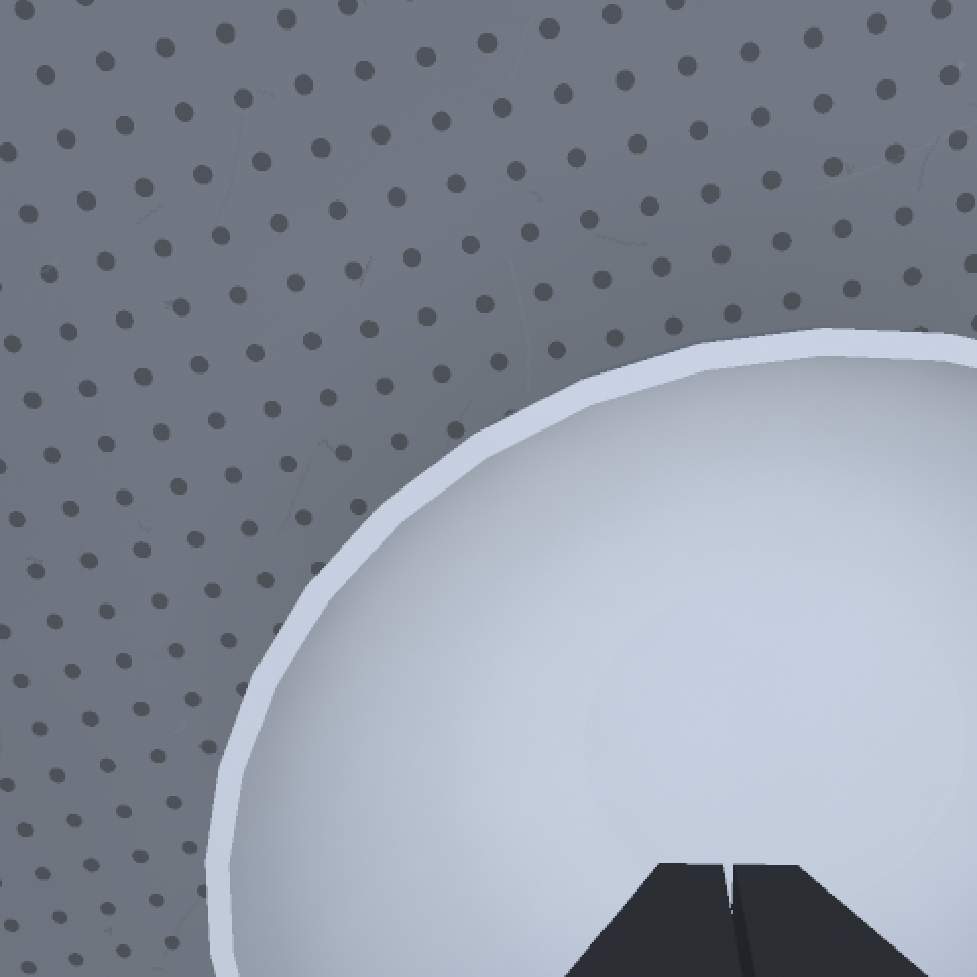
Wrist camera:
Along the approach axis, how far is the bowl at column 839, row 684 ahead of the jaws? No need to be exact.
10 cm
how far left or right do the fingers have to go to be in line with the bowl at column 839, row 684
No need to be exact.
right by 3 cm
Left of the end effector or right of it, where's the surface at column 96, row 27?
left
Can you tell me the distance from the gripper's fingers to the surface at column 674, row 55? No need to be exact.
12 cm
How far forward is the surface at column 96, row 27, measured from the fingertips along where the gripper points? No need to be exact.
10 cm
